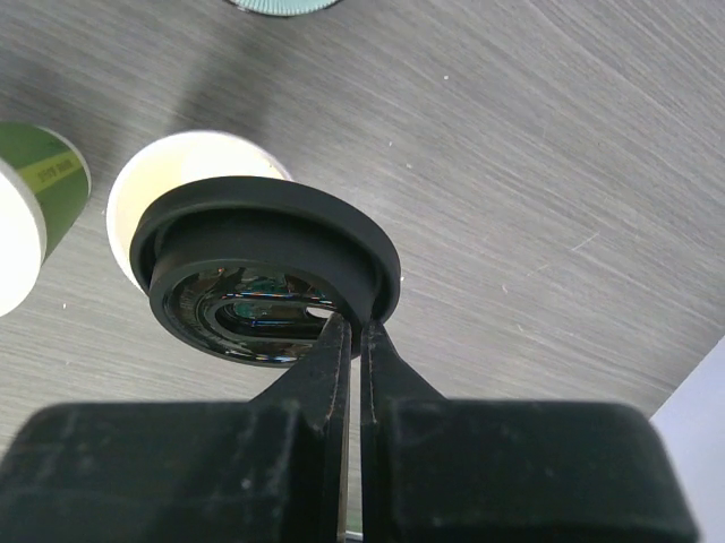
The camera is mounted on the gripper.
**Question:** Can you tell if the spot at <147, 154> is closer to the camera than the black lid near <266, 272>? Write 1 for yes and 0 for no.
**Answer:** 0

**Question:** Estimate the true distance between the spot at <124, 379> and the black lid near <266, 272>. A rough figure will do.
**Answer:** Around 29 centimetres, point to point.

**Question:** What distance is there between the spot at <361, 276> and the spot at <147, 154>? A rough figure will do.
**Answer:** I'd say 12 centimetres.

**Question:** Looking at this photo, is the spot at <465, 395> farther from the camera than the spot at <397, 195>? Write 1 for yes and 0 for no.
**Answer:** 1

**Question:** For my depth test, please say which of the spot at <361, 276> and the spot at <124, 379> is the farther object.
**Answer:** The spot at <124, 379> sits farther back.

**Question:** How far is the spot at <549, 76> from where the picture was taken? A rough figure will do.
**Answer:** 32 centimetres.

